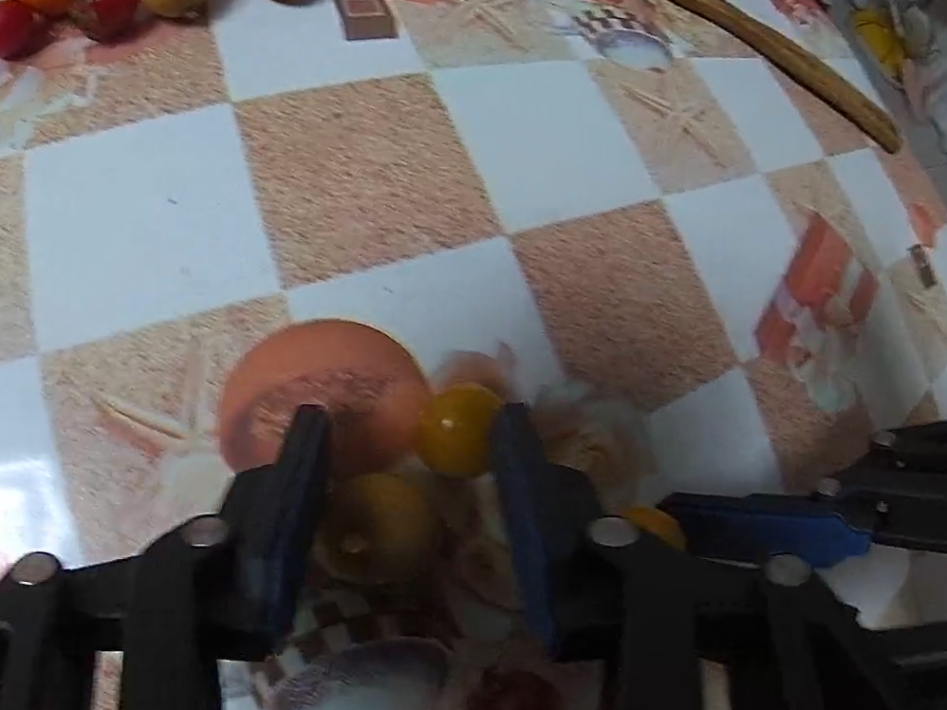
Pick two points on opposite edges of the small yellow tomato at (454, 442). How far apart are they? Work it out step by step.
Actual size ≈ 2.2 cm
Edges: (447, 475), (467, 382)
Size in the image = √((467 − 447)² + (475 − 382)²) = 95 px
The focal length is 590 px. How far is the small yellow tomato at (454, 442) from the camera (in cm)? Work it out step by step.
Distance = focal length × actual size ÷ size in the image = 590 × 2.2 ÷ 95 = 13.7 cm
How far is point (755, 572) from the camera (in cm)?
6.6
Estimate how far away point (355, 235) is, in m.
0.157
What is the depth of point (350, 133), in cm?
17.1
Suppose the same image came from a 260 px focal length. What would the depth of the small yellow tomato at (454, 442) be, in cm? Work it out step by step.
Distance = focal length × actual size ÷ size in the image = 260 × 2.2 ÷ 95 = 6.0 cm
